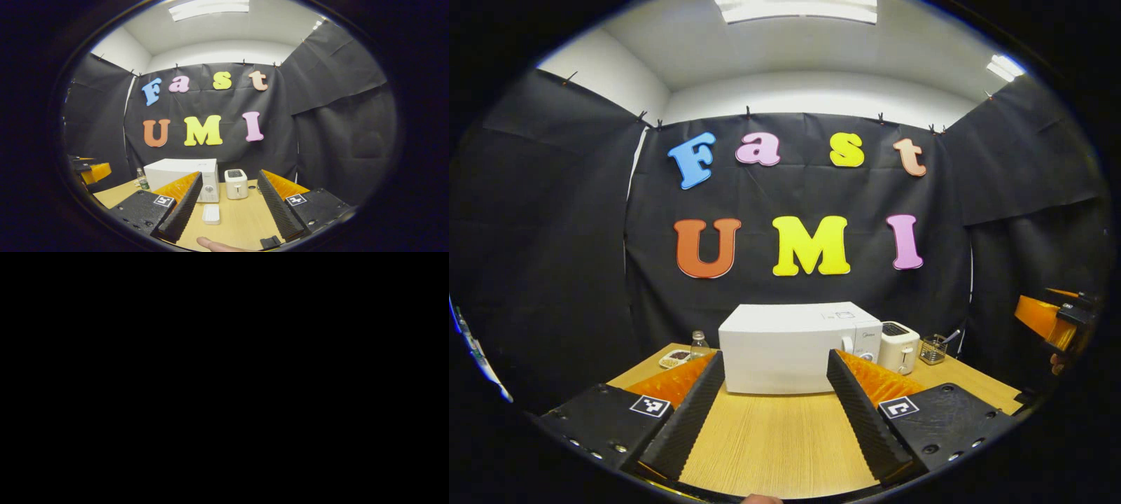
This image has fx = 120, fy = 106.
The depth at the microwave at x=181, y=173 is 53 cm.
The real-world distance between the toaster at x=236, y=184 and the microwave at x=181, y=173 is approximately 31 cm.
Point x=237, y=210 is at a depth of 43 cm.
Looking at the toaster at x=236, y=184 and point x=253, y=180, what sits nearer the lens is the toaster at x=236, y=184.
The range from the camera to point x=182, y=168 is 57 cm.
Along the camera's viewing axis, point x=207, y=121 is 106 cm out.
